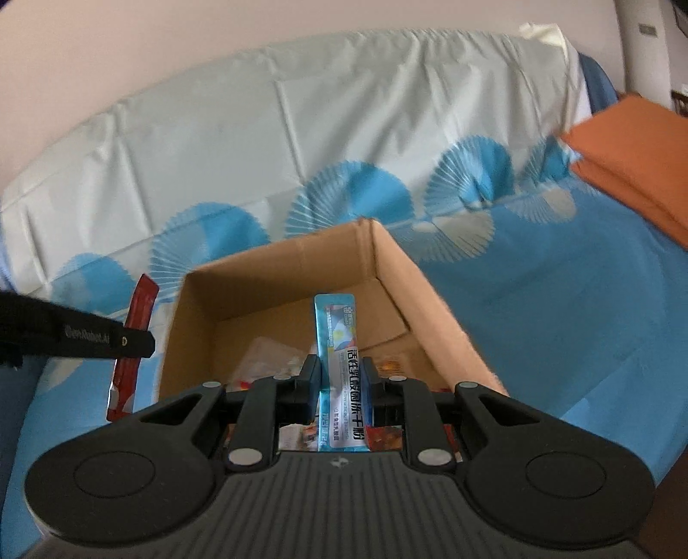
**Question:** Which one is closer to the lens, pixel column 140, row 203 or pixel column 335, row 250, in this image?
A) pixel column 335, row 250
B) pixel column 140, row 203
**Answer:** A) pixel column 335, row 250

**Question:** Can you tell how far pixel column 511, row 69 is from the camera?
A) 161 mm
B) 310 mm
C) 594 mm
**Answer:** C) 594 mm

**Question:** Please tell me the depth of pixel column 330, row 32 as seen from the camera.
A) 568 mm
B) 304 mm
C) 1061 mm
**Answer:** A) 568 mm

**Question:** does the camera sit more than 300 mm from pixel column 171, row 112
A) Yes
B) No
**Answer:** A) Yes

**Question:** What's the depth of pixel column 283, row 287 in this frame?
A) 260 mm
B) 77 mm
C) 142 mm
D) 479 mm
**Answer:** D) 479 mm

